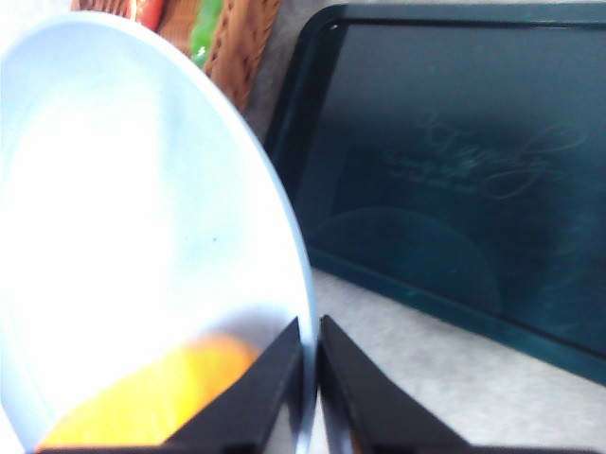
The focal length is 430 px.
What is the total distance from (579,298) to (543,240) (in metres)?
0.029

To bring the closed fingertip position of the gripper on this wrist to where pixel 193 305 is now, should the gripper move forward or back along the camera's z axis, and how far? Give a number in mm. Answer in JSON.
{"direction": "forward", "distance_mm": 28}

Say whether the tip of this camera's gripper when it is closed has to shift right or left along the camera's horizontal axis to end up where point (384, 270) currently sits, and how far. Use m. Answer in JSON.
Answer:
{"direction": "right", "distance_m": 0.040}

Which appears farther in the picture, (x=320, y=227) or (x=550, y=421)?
(x=320, y=227)

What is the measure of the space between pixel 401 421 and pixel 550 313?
14.9 cm

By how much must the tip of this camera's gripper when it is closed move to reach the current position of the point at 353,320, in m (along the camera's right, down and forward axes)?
(0.023, 0.024, 0.118)

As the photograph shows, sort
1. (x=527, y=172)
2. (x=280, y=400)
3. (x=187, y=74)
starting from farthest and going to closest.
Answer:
(x=527, y=172) > (x=187, y=74) > (x=280, y=400)

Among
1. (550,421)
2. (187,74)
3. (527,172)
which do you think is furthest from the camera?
(527,172)

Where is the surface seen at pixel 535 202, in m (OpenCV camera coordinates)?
(0.105, -0.011, 0.201)

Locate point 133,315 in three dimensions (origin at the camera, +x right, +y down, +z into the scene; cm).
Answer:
(-7.0, 3.6, 17.0)

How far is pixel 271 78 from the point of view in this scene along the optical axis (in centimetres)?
30.9

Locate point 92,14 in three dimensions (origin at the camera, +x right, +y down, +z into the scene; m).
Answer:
(-0.062, -0.060, 0.121)

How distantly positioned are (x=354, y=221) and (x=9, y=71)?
0.568ft

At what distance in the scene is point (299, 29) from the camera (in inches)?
11.89

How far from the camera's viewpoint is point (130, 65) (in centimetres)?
13.2

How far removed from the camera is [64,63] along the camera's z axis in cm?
14.3

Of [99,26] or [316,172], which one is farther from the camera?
[316,172]

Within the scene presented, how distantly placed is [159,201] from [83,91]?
46 millimetres

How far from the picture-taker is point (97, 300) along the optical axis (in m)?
0.182

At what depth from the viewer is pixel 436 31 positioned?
0.243 m

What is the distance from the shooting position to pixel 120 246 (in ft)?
0.561

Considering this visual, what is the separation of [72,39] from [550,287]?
0.208m

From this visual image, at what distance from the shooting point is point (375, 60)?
10.31 inches

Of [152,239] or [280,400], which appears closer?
[280,400]

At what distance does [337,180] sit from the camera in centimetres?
26.1

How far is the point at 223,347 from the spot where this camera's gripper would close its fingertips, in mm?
31
